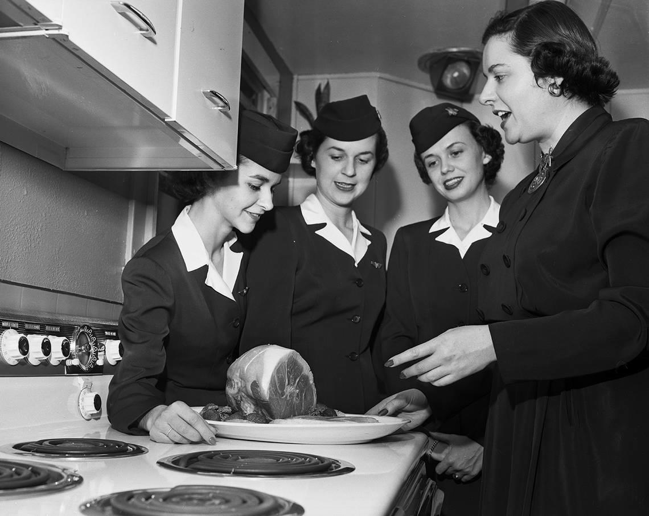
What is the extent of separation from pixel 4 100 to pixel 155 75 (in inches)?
11.8

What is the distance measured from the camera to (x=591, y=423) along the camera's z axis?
0.98 m

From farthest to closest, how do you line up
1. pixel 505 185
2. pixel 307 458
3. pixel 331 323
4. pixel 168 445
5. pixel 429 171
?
pixel 505 185
pixel 429 171
pixel 331 323
pixel 168 445
pixel 307 458

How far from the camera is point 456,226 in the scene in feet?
6.95

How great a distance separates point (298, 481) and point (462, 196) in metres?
1.46

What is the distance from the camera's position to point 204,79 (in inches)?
55.0

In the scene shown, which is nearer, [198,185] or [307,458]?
[307,458]

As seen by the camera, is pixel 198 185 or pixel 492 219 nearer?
pixel 198 185

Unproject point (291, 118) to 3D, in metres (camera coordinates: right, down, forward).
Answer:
(-0.16, -0.65, 3.13)

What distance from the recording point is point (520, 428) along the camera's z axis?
1.08m

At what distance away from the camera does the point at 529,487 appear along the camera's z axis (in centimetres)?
103

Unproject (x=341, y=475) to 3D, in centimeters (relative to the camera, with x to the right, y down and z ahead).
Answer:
(2, 28, 87)

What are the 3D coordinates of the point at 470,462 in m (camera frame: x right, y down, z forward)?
(0.38, 0.53, 1.74)

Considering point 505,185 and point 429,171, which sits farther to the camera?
point 505,185

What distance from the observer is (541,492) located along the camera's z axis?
40.0 inches

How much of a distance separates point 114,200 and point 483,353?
118cm

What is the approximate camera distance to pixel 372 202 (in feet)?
10.2

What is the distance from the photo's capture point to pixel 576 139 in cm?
109

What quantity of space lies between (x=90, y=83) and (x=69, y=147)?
1.68 ft

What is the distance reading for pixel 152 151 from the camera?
1.50m

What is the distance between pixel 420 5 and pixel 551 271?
1.80 meters

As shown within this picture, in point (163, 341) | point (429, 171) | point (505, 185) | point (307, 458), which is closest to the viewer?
point (307, 458)

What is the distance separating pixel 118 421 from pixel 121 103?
575mm
